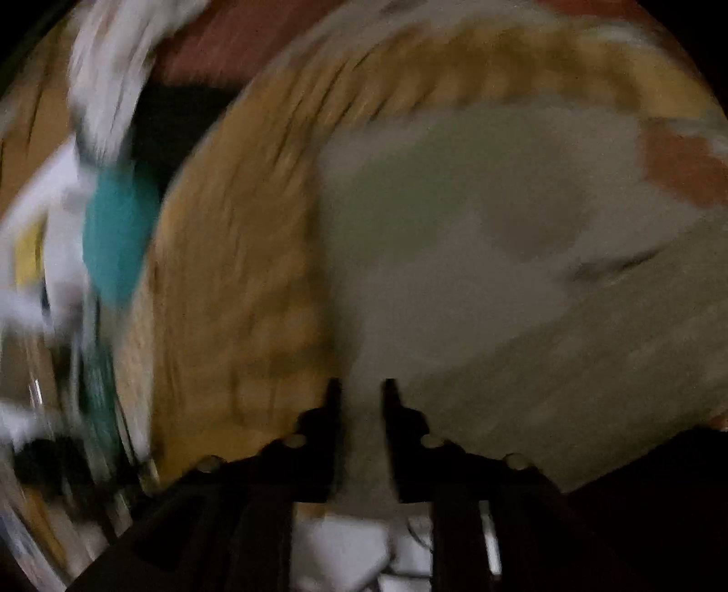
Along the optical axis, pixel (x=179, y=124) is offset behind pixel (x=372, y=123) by 0.231 m.
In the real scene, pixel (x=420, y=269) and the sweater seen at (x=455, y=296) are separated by 0.027 m, point to point.
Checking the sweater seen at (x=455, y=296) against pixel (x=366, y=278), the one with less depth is the sweater seen at (x=455, y=296).
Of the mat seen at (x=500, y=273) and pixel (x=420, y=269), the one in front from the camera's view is the mat seen at (x=500, y=273).
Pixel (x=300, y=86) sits 0.290 m from the camera.
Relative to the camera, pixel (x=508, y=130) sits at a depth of 0.138 m.
